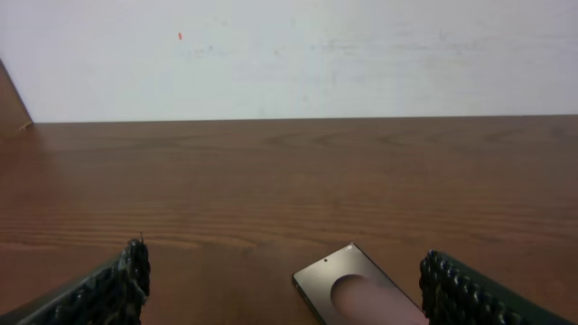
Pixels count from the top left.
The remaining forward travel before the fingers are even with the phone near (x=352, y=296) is 4.3 inches.
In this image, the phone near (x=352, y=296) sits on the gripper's right.
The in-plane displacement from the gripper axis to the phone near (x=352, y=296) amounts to 2.2 inches right and 5.8 inches down.
